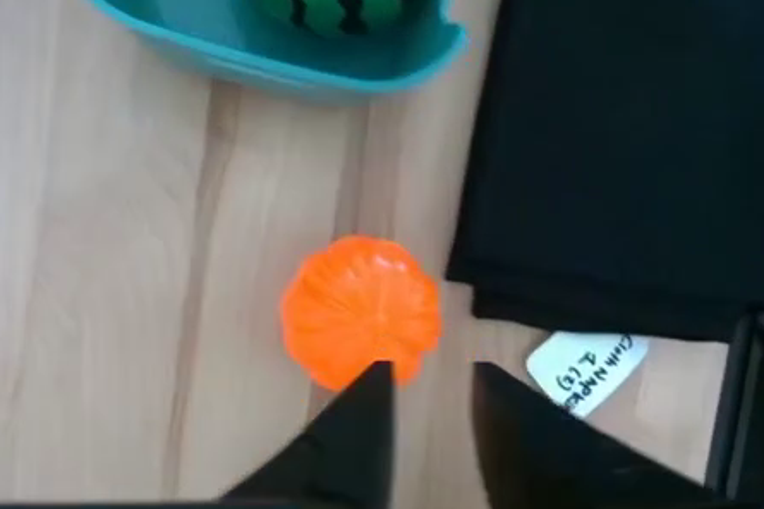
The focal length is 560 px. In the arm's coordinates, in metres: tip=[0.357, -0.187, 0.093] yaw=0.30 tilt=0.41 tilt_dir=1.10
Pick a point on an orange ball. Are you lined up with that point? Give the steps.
Orange ball: pixel (361, 298)
Going straight down, the gripper lands at: (365, 347)
Offset right in the picture ≈ 0.000 m
Offset up in the picture ≈ 0.015 m
Picture right, in the arm's axes = (cos(yaw), sin(yaw)) = (cos(0.30), sin(0.30)) = (0.955, 0.296)
Picture up, in the arm's axes = (-sin(yaw), cos(yaw)) = (-0.296, 0.955)
Move = offset right · picture right + offset up · picture up = 0.000 · (0.955, 0.296) + 0.015 · (-0.296, 0.955) = (-0.004, 0.014) m
New position = tip + move = (0.357, -0.187) + (-0.004, 0.014) = (0.353, -0.173) m
Distance to move = √((-0.004)² + 0.014²) = 0.015 m
Lined up (within 0.02 m)? 0.015 < 0.02, so yes
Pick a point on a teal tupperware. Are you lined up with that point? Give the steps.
Teal tupperware: pixel (201, 19)
Going straight down, the gripper lands at: (365, 347)
Offset right in the picture ≈ -0.046 m
Offset up in the picture ≈ 0.103 m
Picture right, in the arm's axes = (cos(yaw), sin(yaw)) = (cos(0.30), sin(0.30)) = (0.955, 0.296)
Picture up, in the arm's axes = (-sin(yaw), cos(yaw)) = (-0.296, 0.955)
Move = offset right · picture right + offset up · picture up = -0.046 · (0.955, 0.296) + 0.103 · (-0.296, 0.955) = (-0.074, 0.085) m
New position = tip + move = (0.357, -0.187) + (-0.074, 0.085) = (0.283, -0.102) m
Distance to move = √((-0.074)² + 0.085²) = 0.113 m
Lined up (within 0.02 m)? 0.113 ≥ 0.02, so no
